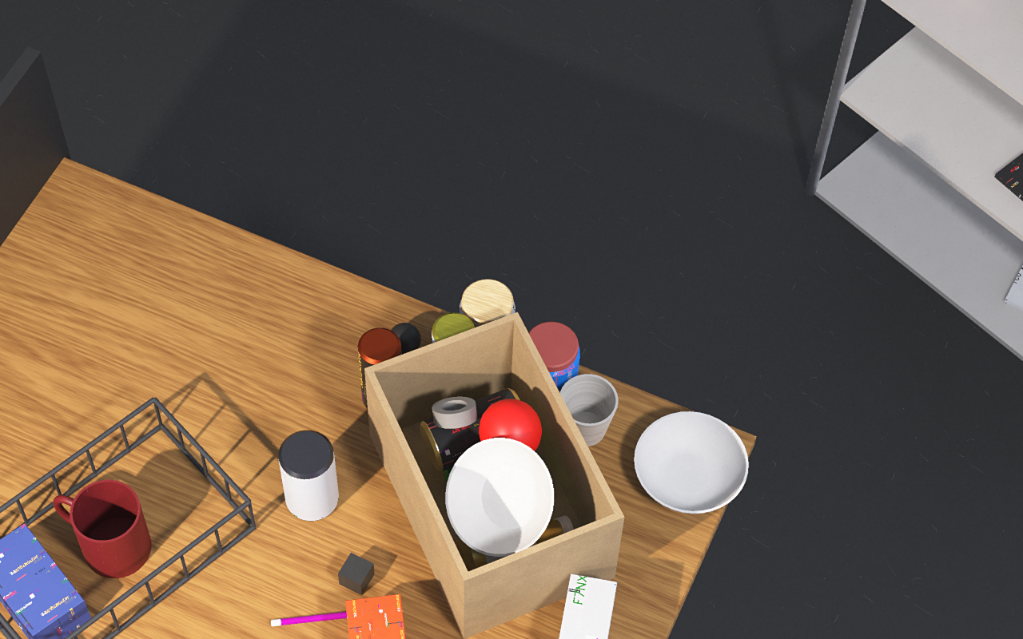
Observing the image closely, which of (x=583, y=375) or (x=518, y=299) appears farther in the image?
(x=518, y=299)

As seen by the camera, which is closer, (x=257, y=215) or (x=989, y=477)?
(x=989, y=477)

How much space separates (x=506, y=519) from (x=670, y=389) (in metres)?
1.02

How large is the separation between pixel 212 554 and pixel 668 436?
58.5 centimetres

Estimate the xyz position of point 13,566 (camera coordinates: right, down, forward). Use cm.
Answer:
(-58.8, 29.2, 238.7)

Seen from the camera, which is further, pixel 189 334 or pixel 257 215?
pixel 257 215

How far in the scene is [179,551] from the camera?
2.38 metres

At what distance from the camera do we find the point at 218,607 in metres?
2.43

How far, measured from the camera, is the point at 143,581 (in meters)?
2.36

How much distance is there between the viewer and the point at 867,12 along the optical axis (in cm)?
380.3

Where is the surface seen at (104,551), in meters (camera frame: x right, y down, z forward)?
(-0.479, 0.273, 2.381)

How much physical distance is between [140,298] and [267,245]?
182 millimetres

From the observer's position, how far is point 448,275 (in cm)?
347.6

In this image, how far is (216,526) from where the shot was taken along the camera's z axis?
2.40 meters

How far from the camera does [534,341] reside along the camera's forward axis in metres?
2.51

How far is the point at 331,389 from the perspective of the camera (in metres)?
2.59

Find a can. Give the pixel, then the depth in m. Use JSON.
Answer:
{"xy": [308, 474], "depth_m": 2.390}

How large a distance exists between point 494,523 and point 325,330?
0.40 metres
